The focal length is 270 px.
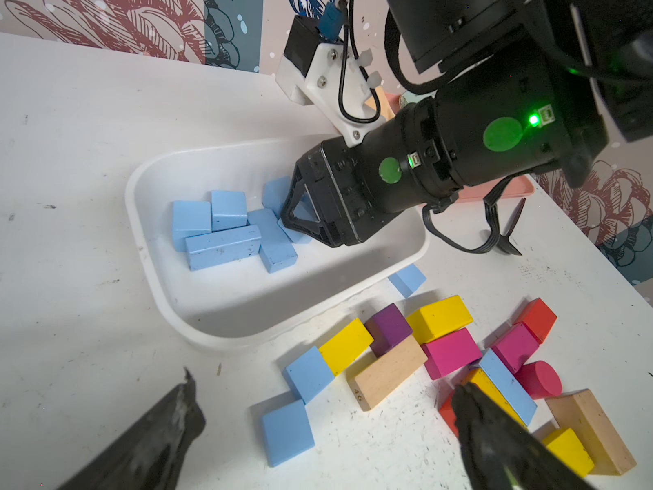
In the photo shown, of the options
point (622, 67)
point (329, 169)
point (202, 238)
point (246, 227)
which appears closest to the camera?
point (622, 67)

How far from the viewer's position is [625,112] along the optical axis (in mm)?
98

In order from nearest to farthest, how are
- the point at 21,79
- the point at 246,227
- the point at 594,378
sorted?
1. the point at 246,227
2. the point at 21,79
3. the point at 594,378

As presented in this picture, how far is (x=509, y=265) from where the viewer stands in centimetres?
40.1

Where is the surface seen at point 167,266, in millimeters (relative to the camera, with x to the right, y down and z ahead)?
(-135, 17, 231)

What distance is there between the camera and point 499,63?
4.94 inches

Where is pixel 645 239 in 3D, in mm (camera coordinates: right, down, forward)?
(586, -10, 512)

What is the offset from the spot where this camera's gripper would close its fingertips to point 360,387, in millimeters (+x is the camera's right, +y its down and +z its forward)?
(28, 57, 124)

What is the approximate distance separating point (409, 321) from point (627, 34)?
0.23m

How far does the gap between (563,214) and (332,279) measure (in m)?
0.54

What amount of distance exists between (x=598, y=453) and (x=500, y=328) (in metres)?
0.12

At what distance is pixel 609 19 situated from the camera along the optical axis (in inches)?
3.78

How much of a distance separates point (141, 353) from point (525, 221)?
1.870 ft

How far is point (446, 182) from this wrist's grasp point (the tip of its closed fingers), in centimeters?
12.2

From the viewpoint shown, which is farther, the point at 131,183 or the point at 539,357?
the point at 539,357

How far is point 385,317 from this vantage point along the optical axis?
0.25m

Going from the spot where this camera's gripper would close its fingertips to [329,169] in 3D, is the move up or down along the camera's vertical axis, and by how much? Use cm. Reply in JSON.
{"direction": "up", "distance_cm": 9.4}

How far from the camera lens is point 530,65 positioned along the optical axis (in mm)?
117

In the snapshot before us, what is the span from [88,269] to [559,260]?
0.62 m

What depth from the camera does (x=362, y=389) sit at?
220 mm

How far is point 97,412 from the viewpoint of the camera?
0.564 feet

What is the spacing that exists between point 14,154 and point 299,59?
0.885 feet

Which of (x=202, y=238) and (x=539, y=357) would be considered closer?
(x=202, y=238)

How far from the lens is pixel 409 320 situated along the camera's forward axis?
0.28m

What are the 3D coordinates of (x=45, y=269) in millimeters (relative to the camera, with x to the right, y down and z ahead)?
(-210, 17, 202)

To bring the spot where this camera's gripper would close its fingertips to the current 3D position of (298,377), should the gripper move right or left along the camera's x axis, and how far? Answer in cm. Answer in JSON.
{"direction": "left", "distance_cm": 2.0}
